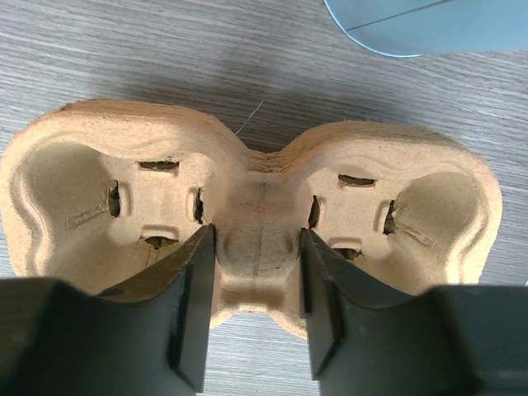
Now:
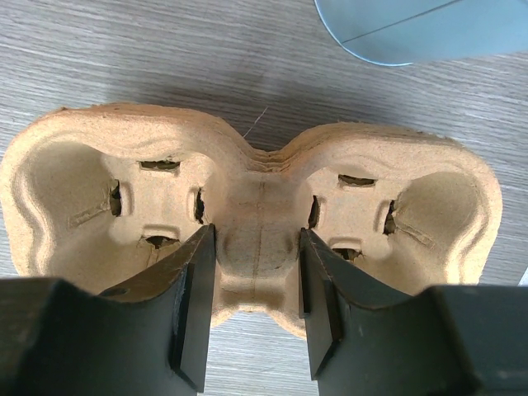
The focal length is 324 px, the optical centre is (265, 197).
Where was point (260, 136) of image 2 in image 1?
[254, 132]
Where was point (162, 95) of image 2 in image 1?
[147, 85]
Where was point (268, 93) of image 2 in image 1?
[264, 85]
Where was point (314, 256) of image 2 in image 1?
on the gripper
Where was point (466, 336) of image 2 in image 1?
on the gripper
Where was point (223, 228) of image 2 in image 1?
moved
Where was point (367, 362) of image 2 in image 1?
on the gripper
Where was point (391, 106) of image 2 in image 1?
[398, 102]
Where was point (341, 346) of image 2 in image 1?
on the gripper
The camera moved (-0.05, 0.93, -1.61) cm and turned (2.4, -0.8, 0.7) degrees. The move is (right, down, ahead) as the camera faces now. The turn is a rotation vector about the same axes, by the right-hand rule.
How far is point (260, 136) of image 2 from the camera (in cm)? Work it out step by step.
Same point in image 1: (254, 132)
Lens distortion: small
Without the rotation = (254, 132) rotated by (-2.4, 0.8, -0.7) degrees = (258, 146)
Disparity in y = 146 - 136 = 10 px
Pixels from centre = 146 - 197 = -51 px
Depth = (focal length * move down - pixels from centre * move ahead) / disparity = (324 * 0.93 - (-51) * (-1.61)) / 10 = (301.32 - 82.11) / 10 = 219.21 / 10 = 21.9 cm
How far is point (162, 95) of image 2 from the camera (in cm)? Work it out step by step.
Same point in image 1: (147, 85)
Lens distortion: small
Without the rotation = (147, 85) rotated by (-2.4, 0.8, -0.7) degrees = (152, 102)
Disparity in x = 152 - 162 = -10 px
Pixels from centre = 152 - 265 = -113 px
Depth = (focal length * move right - pixels from centre * move ahead) / disparity = (324 * (-0.05) - (-113) * (-1.61)) / (-10) = (-16.2 - 181.93) / (-10) = -198.13 / (-10) = 19.8 cm
